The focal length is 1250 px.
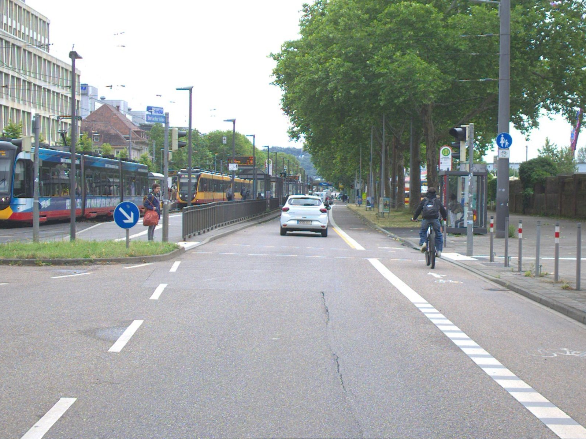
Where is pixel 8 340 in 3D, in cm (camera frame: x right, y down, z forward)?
(-298, 126, 1320)

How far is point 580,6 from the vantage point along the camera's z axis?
6225cm

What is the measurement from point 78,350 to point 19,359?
89cm

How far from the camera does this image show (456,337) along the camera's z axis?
14.6m

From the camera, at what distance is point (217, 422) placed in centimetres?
870

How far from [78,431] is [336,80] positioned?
54533 millimetres

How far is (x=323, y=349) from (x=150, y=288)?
7571mm

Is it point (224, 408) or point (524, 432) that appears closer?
point (524, 432)

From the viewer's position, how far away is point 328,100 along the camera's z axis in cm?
6369

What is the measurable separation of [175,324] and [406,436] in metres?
7.01

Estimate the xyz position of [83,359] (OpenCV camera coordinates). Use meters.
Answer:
(-1.98, 1.32, 11.90)

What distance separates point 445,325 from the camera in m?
16.1

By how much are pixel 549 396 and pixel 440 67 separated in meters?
48.9

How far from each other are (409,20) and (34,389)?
52665 millimetres

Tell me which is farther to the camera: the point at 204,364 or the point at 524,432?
the point at 204,364

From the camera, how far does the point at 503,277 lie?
25198mm

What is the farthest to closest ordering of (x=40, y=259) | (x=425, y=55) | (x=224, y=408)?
(x=425, y=55), (x=40, y=259), (x=224, y=408)

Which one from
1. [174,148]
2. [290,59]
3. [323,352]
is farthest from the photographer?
[290,59]

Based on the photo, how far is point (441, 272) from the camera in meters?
26.6

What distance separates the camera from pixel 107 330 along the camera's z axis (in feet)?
47.4

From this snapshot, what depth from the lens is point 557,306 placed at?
18.9 m

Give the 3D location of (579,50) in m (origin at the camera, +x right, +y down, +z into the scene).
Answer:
(14.72, -8.62, 64.31)

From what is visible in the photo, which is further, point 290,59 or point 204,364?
point 290,59
